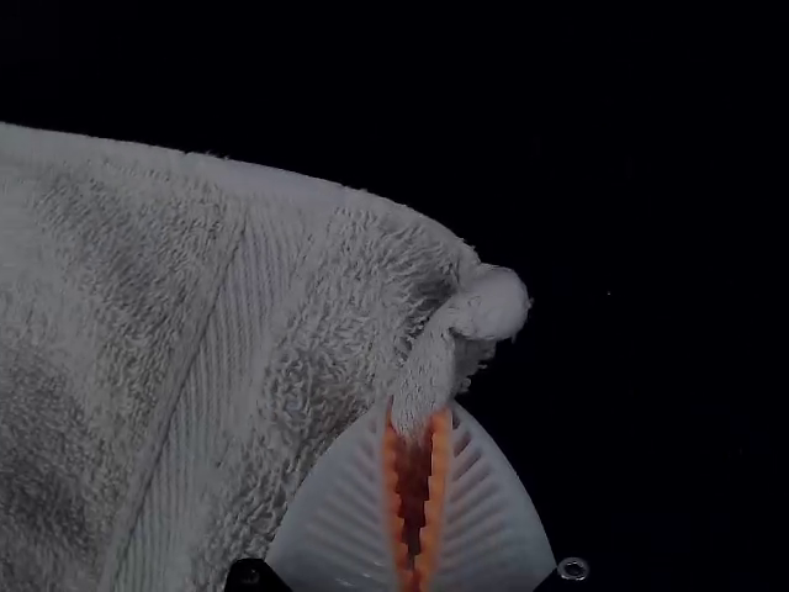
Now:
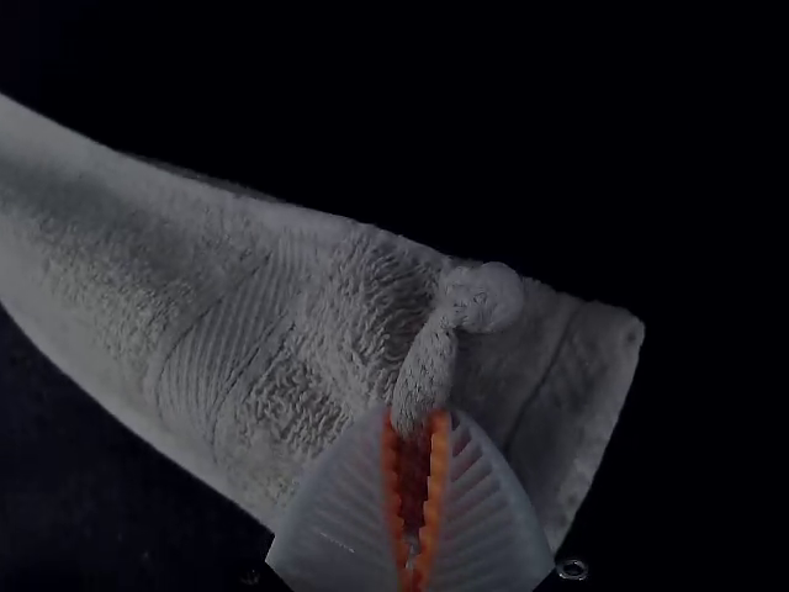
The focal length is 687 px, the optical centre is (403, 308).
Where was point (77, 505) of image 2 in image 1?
out of view
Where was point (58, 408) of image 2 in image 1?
out of view
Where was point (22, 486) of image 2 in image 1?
out of view
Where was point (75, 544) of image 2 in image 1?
out of view
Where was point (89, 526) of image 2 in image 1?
out of view
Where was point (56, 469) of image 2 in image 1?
out of view
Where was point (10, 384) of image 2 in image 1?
out of view
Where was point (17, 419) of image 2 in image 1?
out of view
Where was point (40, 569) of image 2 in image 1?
out of view
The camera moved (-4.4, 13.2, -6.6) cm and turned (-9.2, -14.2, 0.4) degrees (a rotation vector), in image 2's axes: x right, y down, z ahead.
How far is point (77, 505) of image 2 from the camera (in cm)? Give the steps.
In image 1: out of view, so can't triangulate
Estimated depth ≈ 27.7 cm
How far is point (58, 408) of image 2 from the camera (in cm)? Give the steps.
In image 1: out of view, so can't triangulate
Estimated depth ≈ 29.2 cm
